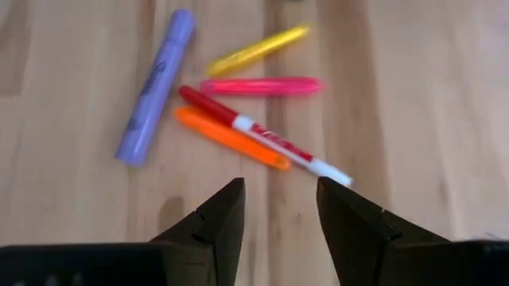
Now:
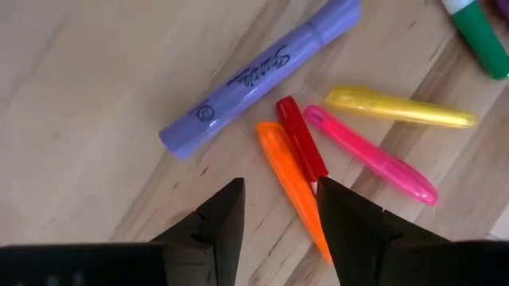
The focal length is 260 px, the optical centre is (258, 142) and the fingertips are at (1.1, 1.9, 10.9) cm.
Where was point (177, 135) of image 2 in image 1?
[127, 148]
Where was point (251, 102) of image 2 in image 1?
[162, 102]
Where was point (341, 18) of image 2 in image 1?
[183, 23]
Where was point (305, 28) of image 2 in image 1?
[166, 42]
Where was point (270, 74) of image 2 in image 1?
[160, 78]
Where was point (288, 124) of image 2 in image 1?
[194, 101]
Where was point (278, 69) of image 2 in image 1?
[164, 72]
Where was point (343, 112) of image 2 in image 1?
[226, 72]
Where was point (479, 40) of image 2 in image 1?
out of view
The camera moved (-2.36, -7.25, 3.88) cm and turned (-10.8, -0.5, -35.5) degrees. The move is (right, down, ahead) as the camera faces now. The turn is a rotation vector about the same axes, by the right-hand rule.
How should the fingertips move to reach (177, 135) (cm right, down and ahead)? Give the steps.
Match in image 1: (127, 148)
Lens distortion: small
With the camera's turn undone = (127, 148) rotated by (10.8, 0.5, 35.5) degrees = (161, 22)
Disparity in y = 22 - 135 = -113 px
Pixels from centre = 22 - 142 = -120 px
Depth = (focal length · move down - pixels from centre · move ahead) / disparity = (260 · (-7.25) - (-120) · 3.88) / (-113) = (-1885 - (-465.6)) / (-113) = -1419.4 / (-113) = 12.6 cm
Right of the camera = (x - centre x) · depth / focal length = (177 - 258) · 12.6 / 260 = -3.9 cm
Down from the camera = (y - centre y) · depth / focal length = (135 - 142) · 12.6 / 260 = -0.3 cm
From the fingertips = (right, down, depth) - fingertips = (-3.9, -0.3, 12.6) - (1.1, 1.9, 10.9) = (-5.0, -2.2, 1.7) cm
Between the fingers? no
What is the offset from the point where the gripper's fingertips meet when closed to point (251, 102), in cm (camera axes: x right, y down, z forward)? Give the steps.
Match in image 1: (162, 102)
Lens distortion: small
With the camera's turn undone = (162, 102) rotated by (10.8, 0.5, 35.5) degrees = (217, 1)
Disparity in y = 1 - 102 = -101 px
Pixels from centre = 1 - 142 = -141 px
Depth = (focal length · move down - pixels from centre · move ahead) / disparity = (260 · (-7.25) - (-141) · 3.88) / (-101) = (-1885 - (-547.08)) / (-101) = -1337.92 / (-101) = 13.2 cm
Right of the camera = (x - centre x) · depth / focal length = (251 - 258) · 13.2 / 260 = -0.4 cm
Down from the camera = (y - centre y) · depth / focal length = (102 - 142) · 13.2 / 260 = -2.0 cm
From the fingertips = (right, down, depth) - fingertips = (-0.4, -2.0, 13.2) - (1.1, 1.9, 10.9) = (-1.5, -3.9, 2.3) cm
Between the fingers? no
